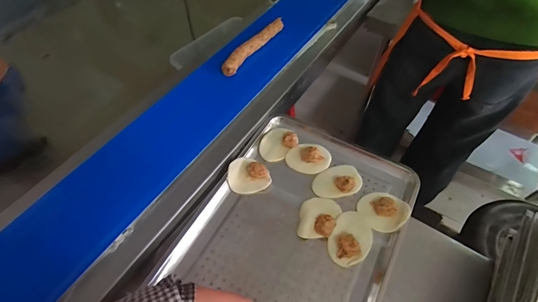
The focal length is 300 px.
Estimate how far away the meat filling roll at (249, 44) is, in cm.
87.4
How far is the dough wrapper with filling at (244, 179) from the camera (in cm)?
67.7
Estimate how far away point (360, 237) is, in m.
0.591
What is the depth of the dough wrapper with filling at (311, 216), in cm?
63.0
